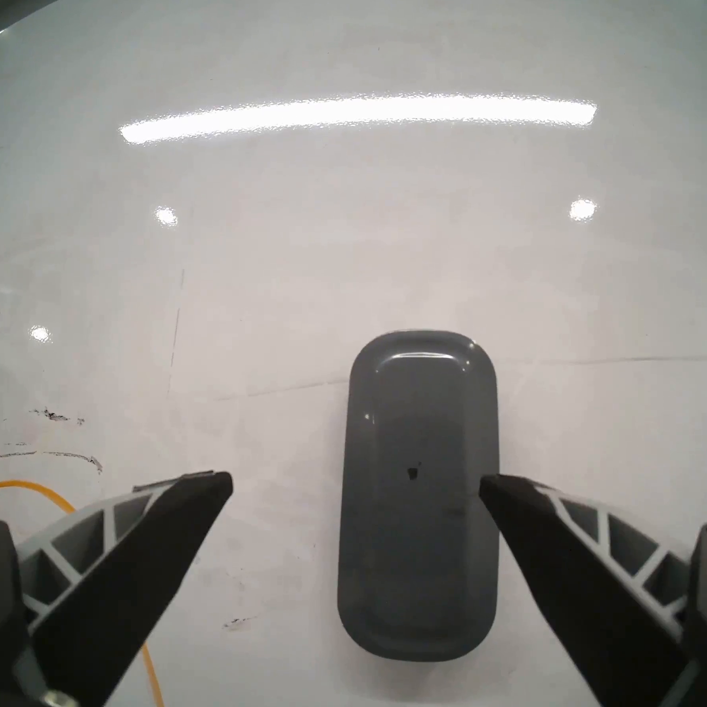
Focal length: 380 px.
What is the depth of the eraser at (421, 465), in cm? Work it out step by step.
True span: about 12.7 cm
Opposite edges: (415, 661), (426, 330)
Span in pixels = sqrt((426 - 415)^2 + (661 - 330)^2) = 331 px
Depth = focal length * true span / span in pixels = 380 * 12.7 / 331 = 14.6 cm
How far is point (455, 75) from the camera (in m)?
0.22
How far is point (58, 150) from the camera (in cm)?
24.7
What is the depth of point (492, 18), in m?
0.23
